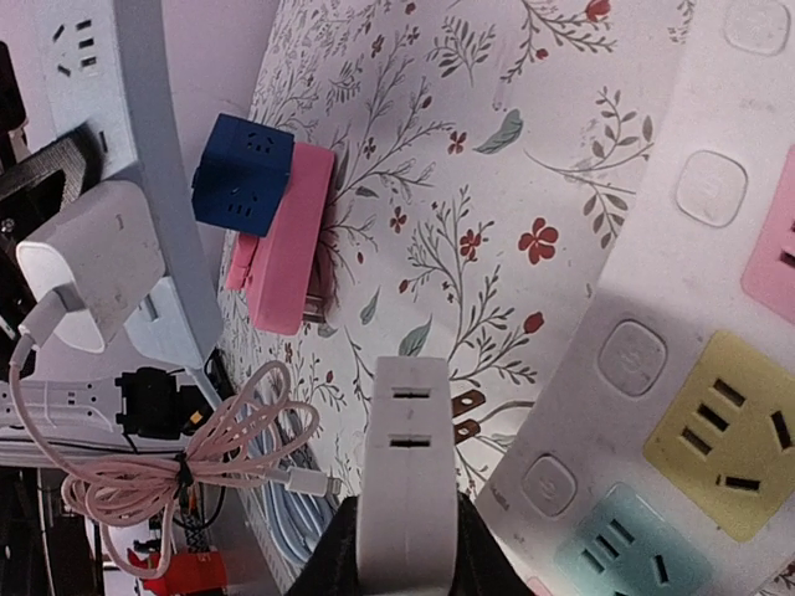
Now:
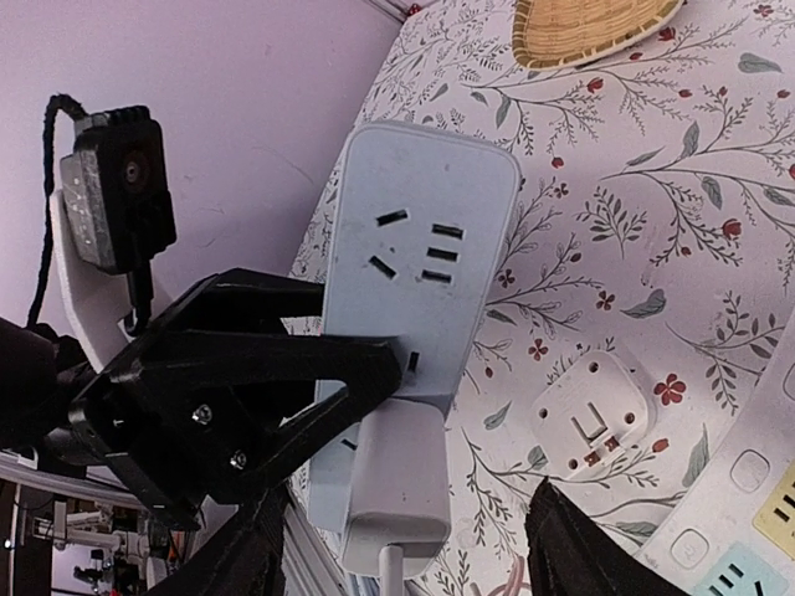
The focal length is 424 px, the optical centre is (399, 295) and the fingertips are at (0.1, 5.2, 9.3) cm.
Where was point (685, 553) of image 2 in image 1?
[543, 491]
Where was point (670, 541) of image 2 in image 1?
[520, 471]
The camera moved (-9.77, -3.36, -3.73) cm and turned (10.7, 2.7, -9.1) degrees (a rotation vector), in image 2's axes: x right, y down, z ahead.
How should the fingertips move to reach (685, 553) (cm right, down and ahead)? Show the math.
In image 1: (543, 491)
Lens distortion: too large to triangulate
Depth by eye: about 12.8 cm
Right of the camera: about 12.1 cm
Down from the camera: about 10.9 cm
Offset = (right, down, depth) - fingertips = (12.1, 10.9, 12.8) - (0.1, 5.2, 9.3) = (12.0, 5.7, 3.5) cm
Between the fingers? no
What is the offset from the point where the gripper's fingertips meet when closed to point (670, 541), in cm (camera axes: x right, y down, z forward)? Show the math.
In image 1: (520, 471)
Lens distortion: too large to triangulate
Depth by eye: about 13.6 cm
Right of the camera: about 11.7 cm
Down from the camera: about 10.7 cm
Offset = (right, down, depth) - fingertips = (11.7, 10.7, 13.6) - (0.1, 5.2, 9.3) = (11.6, 5.5, 4.3) cm
Between the fingers? no
